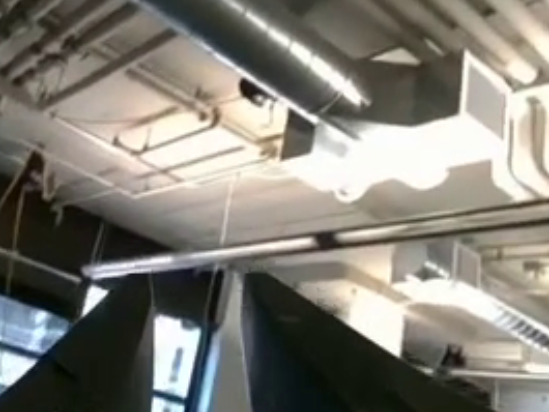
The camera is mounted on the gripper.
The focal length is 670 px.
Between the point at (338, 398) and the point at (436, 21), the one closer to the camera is the point at (338, 398).
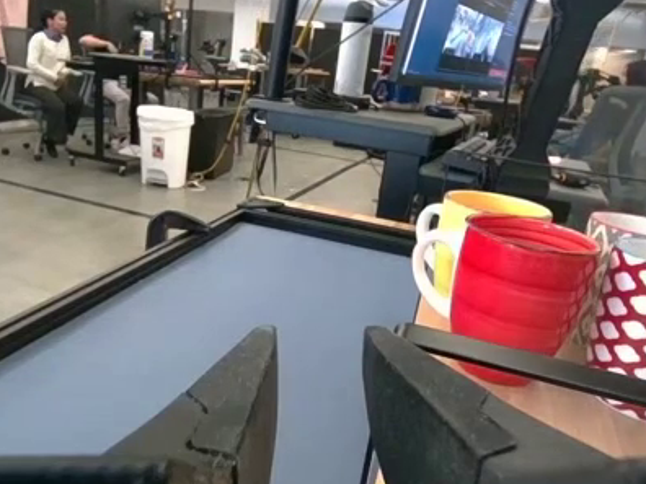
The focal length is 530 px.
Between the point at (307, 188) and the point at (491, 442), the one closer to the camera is the point at (491, 442).
